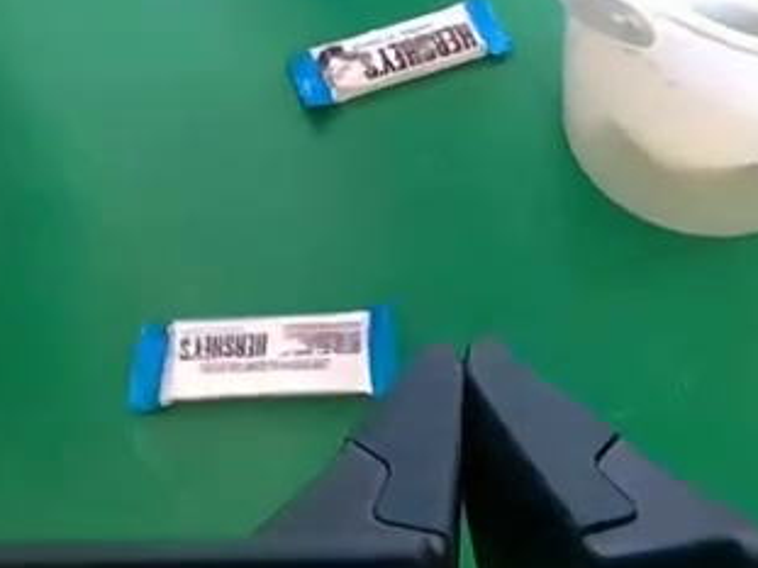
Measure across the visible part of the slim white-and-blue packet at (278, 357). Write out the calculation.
Real span ≈ 9.3 cm
Opposite edges: (130, 369), (394, 349)
Apparent span = √((394 - 130)² + (369 - 349)²) = 265 px
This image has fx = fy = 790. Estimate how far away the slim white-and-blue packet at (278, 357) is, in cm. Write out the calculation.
Distance from the camera = focal length × real span / apparent span = 790 × 9.3 / 265 = 27.7 cm
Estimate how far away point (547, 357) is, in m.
0.28
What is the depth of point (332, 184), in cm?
31.7
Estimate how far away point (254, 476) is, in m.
0.26
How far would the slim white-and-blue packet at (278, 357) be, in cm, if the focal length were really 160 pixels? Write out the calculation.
Distance from the camera = focal length × real span / apparent span = 160 × 9.3 / 265 = 5.6 cm
